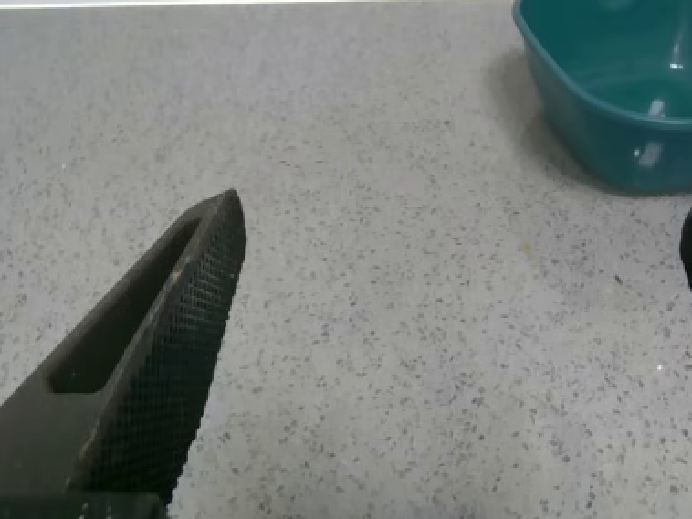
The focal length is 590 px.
* **the point at (x=327, y=240) distance to camera (centimetres):** 35.4
* **the point at (x=543, y=304) to the point at (x=592, y=443) dist (centimetres):** 7.9
* **distance from the point at (x=73, y=207) to the point at (x=73, y=483) (centimetres):** 35.6
